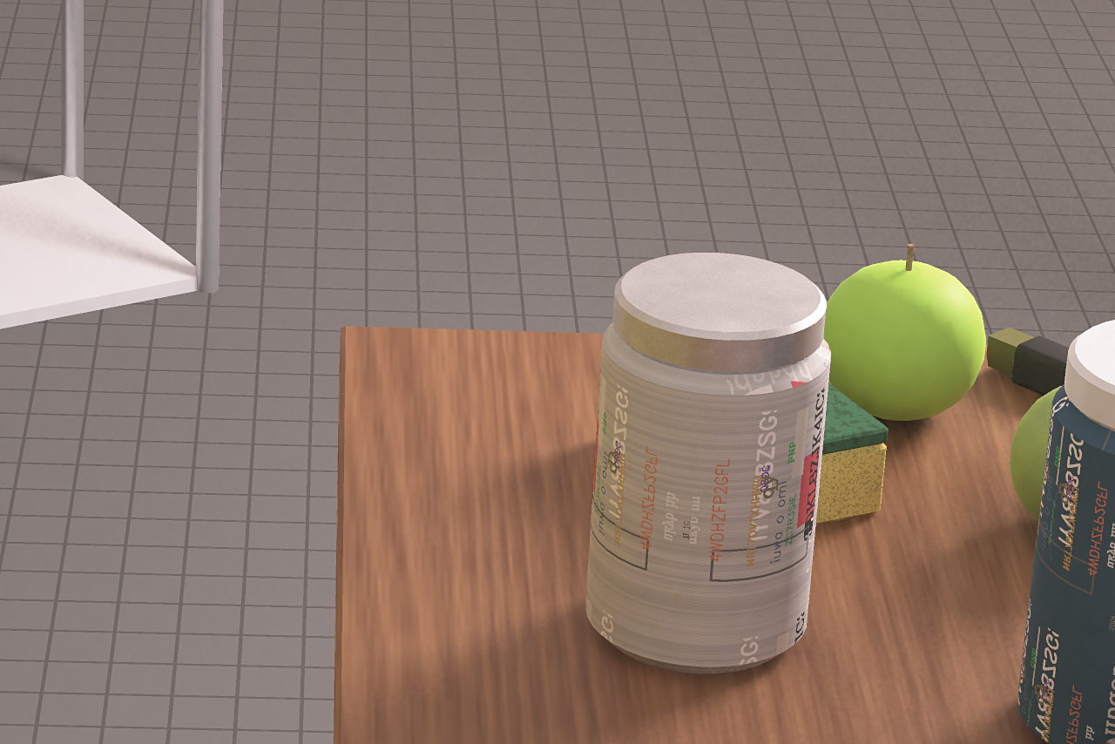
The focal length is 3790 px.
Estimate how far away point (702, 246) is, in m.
3.247
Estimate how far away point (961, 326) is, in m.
1.427
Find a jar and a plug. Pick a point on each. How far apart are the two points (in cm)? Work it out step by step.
Jar: pixel (707, 462), depth: about 122.5 cm
Plug: pixel (1028, 360), depth: about 148.0 cm
Offset across the image: about 14.0 cm
Depth offset = 148.0 - 122.5 = 25.5 cm
Straight-line distance = sqrt(offset across the image^2 + depth offset^2) = sqrt(14.0^2 + 25.5^2) = 29.1 cm
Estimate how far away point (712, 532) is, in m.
1.236
